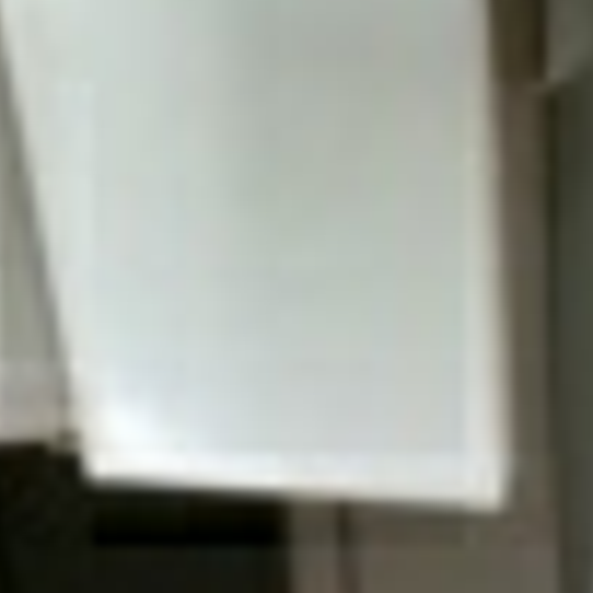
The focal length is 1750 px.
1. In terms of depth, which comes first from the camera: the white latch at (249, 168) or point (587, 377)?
The white latch at (249, 168), by the look of it.
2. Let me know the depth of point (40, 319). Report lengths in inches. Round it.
It's about 5 in away.
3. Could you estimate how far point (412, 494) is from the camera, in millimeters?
I'd say 120 mm.
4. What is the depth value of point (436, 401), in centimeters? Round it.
Roughly 12 cm from the viewpoint.
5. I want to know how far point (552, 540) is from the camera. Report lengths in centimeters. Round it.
Roughly 24 cm from the viewpoint.
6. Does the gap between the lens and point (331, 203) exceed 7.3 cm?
yep
